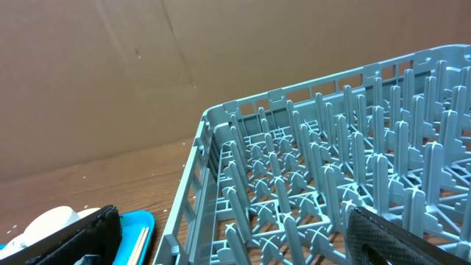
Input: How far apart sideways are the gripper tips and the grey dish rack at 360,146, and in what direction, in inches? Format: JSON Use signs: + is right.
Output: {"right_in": 6.7}
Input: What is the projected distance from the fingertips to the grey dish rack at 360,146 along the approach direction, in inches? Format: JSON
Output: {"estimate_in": 8.4}
